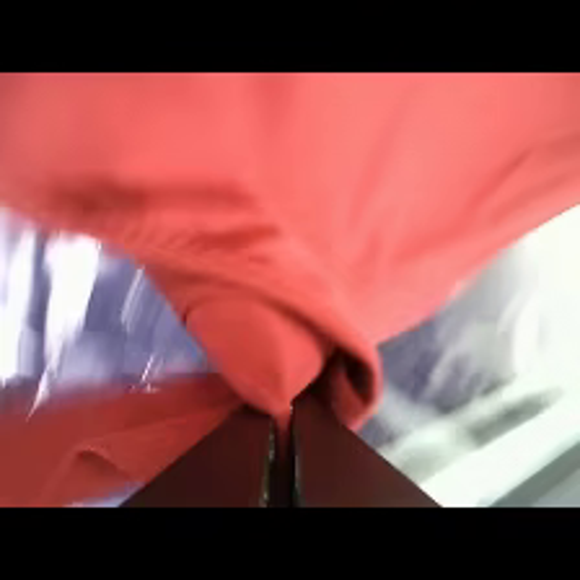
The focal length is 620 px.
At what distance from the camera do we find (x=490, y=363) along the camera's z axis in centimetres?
48.2

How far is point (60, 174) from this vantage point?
0.251 meters

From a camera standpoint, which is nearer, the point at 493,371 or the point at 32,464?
the point at 32,464

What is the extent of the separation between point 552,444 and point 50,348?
0.468 meters

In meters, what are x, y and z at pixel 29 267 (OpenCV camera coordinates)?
(-0.104, -0.014, 0.268)

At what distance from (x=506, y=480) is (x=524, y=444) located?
35mm

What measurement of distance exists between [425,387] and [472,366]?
0.052 meters

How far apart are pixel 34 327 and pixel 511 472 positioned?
1.384ft

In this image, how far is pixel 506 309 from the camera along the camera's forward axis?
1.577ft

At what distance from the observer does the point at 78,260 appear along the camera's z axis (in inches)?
10.99

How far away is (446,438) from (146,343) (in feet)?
0.854

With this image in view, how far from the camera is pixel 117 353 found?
0.304 m

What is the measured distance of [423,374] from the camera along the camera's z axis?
0.433 m

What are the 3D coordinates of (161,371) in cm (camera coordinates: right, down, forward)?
(-5.6, 3.6, 32.0)

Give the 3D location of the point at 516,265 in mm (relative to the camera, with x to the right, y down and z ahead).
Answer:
(188, -27, 477)

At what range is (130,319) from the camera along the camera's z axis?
0.995 feet

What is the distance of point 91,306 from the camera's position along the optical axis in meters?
0.291

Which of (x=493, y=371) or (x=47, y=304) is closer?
(x=47, y=304)

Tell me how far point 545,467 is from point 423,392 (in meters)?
0.208

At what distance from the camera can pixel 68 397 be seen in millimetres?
292

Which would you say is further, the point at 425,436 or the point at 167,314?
the point at 425,436
